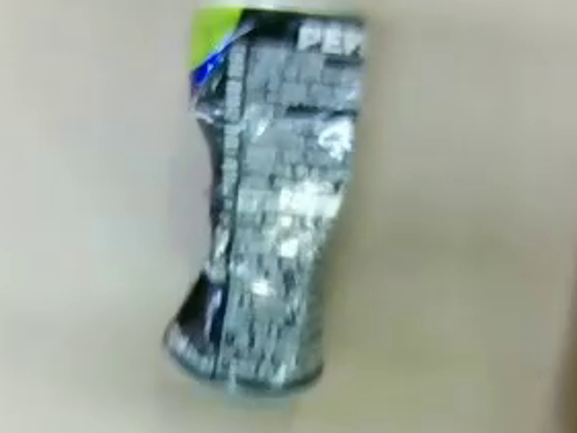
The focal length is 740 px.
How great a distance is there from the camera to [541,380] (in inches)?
9.60

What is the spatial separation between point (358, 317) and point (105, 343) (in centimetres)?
8.5

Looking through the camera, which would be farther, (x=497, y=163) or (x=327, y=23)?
(x=497, y=163)

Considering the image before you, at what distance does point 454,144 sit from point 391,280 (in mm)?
48

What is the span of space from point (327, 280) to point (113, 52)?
0.101 m

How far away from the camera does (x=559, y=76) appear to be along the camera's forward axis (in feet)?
0.776

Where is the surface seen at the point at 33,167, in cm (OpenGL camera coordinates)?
(-8.4, 1.8, -24.0)

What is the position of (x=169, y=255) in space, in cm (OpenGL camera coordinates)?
(-3.9, -1.2, -24.2)

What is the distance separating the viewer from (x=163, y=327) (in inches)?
9.60

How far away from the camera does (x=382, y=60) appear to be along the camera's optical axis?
0.237m

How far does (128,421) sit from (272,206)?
101 mm

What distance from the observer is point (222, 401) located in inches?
9.67

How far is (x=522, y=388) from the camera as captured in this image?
0.244 m

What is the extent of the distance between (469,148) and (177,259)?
0.333 ft

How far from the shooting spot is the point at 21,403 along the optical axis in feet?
0.809

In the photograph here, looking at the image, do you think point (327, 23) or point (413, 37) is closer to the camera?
point (327, 23)

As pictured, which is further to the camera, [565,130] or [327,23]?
[565,130]

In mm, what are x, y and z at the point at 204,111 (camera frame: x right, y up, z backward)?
(-22, 28, -197)

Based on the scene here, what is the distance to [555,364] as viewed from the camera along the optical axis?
9.57 inches

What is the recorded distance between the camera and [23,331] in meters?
0.245

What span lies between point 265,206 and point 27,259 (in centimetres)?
9.4
